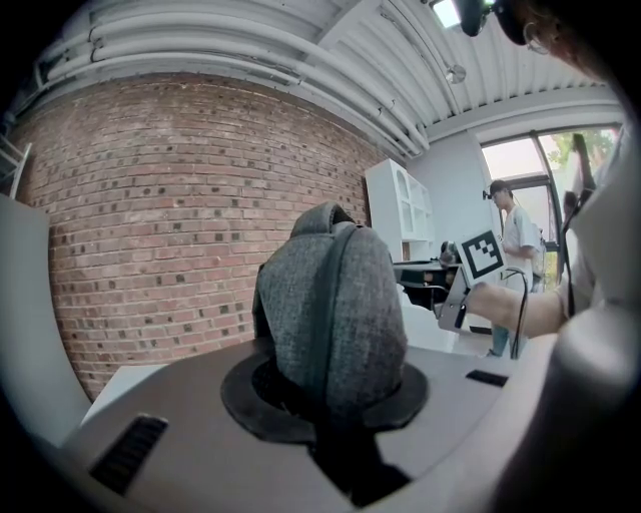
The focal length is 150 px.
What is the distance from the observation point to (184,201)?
0.56 meters

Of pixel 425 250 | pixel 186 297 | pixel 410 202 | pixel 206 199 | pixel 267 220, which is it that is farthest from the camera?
pixel 425 250

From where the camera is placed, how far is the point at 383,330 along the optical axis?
0.06 meters

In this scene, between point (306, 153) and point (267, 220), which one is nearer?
point (267, 220)

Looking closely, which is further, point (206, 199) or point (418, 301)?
point (206, 199)

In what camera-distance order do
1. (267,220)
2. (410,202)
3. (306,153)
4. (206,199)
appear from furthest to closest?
(410,202) > (306,153) > (267,220) > (206,199)

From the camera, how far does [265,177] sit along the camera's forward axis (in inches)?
31.35

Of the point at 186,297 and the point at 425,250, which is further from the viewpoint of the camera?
the point at 425,250

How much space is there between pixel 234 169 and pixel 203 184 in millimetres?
185

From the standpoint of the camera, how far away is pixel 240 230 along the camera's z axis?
2.349 feet

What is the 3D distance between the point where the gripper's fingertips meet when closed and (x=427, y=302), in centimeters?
21.1

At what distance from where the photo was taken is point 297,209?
0.91 metres

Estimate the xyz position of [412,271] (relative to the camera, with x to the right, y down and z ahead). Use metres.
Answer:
(0.135, 0.023, 0.202)

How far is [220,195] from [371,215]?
1194 mm

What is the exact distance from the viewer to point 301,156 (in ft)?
3.09

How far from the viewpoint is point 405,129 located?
1436mm

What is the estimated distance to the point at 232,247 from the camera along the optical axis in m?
0.69

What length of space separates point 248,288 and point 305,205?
60.2 cm

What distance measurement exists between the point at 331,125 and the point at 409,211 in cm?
104.5

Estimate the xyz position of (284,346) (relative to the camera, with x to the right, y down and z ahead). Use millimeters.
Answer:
(-20, 51, 77)

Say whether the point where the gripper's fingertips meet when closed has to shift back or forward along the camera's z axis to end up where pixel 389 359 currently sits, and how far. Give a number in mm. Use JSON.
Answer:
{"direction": "back", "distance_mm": 51}

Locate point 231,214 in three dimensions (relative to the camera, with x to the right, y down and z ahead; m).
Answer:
(-0.446, -0.207, 0.691)

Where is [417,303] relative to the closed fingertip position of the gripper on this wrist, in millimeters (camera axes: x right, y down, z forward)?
(166, 32, 129)

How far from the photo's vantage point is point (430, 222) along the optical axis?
5.039ft

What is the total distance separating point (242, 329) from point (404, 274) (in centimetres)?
79.6

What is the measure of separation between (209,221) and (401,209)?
4.070ft

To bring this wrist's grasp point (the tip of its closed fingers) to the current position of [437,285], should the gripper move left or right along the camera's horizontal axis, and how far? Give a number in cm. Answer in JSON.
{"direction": "right", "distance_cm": 16.3}
